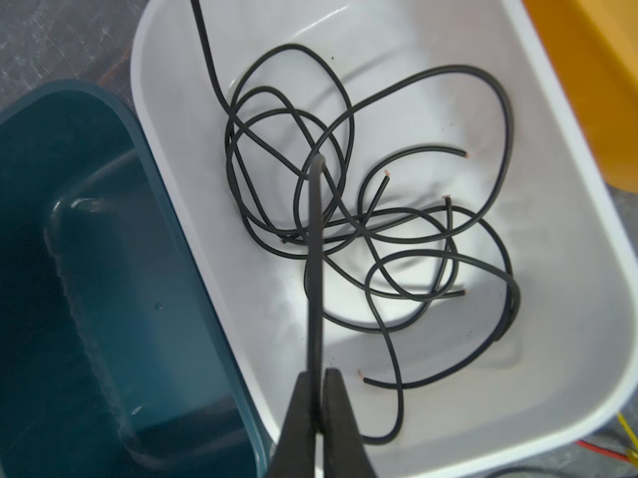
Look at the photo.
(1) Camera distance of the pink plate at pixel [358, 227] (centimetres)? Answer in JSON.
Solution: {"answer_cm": null}
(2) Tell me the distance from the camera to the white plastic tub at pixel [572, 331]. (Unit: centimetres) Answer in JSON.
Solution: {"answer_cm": 12.5}
